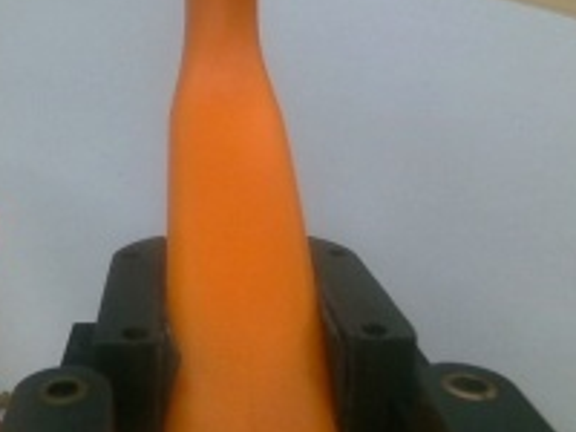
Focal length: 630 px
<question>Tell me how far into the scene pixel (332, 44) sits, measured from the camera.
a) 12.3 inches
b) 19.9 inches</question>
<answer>a</answer>
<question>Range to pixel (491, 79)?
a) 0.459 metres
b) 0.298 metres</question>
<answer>b</answer>
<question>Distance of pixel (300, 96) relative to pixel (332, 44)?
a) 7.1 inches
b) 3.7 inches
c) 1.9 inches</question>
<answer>c</answer>
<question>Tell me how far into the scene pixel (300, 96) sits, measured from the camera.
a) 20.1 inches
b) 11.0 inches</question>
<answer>b</answer>
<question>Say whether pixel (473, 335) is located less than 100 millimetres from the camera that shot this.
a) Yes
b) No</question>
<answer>b</answer>
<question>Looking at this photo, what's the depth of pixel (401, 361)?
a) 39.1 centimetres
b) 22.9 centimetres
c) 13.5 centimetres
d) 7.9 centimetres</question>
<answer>d</answer>
